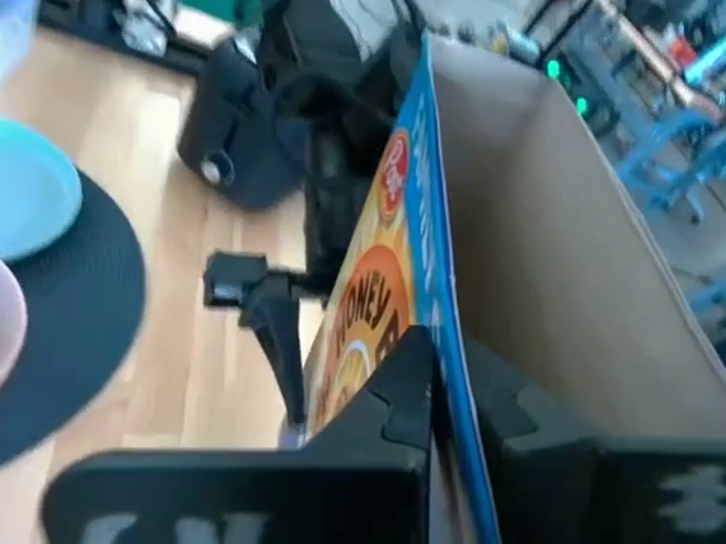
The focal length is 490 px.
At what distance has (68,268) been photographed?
475 millimetres

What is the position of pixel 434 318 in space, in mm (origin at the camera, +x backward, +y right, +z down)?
(-100, 15, 9)

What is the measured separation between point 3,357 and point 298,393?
0.808 feet

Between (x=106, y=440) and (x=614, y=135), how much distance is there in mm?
3856

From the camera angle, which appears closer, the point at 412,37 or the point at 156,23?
the point at 412,37

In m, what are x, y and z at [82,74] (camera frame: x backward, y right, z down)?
(-0.638, -0.365, -0.257)

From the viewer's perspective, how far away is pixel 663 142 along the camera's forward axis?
2.963m

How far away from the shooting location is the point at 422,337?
95 millimetres

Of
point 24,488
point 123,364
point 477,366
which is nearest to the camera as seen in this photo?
point 477,366

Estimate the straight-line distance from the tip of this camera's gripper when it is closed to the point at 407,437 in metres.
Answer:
0.050

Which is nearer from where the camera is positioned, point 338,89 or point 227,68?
point 338,89

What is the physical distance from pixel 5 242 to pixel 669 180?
158.36 inches

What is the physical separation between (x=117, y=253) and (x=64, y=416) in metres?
0.175

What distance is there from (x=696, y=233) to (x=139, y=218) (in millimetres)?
4504

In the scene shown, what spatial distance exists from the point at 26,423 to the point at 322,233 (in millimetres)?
287

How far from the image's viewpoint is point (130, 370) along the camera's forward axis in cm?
44.9

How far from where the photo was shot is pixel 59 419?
0.398 m

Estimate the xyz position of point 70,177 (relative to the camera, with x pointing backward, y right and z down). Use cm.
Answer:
(-51.8, -30.9, -10.0)

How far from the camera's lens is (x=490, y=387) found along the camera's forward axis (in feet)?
0.239

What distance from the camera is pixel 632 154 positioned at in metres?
3.074

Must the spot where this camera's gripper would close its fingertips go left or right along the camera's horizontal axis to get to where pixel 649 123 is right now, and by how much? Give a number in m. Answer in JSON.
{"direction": "right", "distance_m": 1.874}

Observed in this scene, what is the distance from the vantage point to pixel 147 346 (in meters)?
0.469

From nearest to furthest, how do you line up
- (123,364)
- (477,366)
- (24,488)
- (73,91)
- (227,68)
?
(477,366), (24,488), (123,364), (227,68), (73,91)

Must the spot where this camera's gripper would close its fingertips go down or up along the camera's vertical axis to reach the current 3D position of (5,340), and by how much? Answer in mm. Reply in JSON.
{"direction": "down", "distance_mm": 35}

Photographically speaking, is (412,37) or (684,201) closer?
(412,37)

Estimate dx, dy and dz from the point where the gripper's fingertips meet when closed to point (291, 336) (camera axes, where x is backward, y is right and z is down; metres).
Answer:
(-0.184, -0.055, 0.020)

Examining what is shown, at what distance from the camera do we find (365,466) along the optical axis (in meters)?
0.034
